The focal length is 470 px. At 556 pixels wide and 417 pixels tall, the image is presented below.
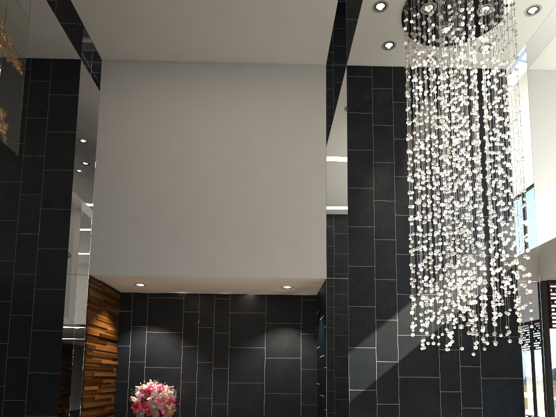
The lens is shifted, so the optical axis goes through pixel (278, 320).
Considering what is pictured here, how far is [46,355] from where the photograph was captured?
6169mm

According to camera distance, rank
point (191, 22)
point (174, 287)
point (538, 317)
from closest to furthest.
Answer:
1. point (191, 22)
2. point (538, 317)
3. point (174, 287)

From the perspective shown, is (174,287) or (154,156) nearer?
(154,156)

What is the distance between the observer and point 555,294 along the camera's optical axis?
640cm

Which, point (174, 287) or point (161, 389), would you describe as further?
point (174, 287)

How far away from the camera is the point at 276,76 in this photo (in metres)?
6.71

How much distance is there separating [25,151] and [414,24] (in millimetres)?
5386

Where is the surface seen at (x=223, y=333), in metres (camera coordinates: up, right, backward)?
(-0.20, -0.88, -7.55)

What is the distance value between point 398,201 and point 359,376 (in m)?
2.50

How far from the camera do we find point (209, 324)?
7.56m

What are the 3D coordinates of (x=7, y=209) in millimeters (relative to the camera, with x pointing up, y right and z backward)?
(1519, -3692, -6400)

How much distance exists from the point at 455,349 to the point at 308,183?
119 inches

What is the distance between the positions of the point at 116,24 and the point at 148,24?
0.41 metres

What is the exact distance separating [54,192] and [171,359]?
2.94m

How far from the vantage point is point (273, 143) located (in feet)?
21.6

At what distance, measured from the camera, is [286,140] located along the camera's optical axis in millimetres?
6598

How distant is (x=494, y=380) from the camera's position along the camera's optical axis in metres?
6.24

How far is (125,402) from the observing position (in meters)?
7.38

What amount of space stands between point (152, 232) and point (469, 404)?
484cm

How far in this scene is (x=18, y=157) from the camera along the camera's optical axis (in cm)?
649

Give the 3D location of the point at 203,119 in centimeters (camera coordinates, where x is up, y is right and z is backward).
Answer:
(285, -105, -661)

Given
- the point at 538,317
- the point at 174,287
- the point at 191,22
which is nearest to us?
the point at 191,22
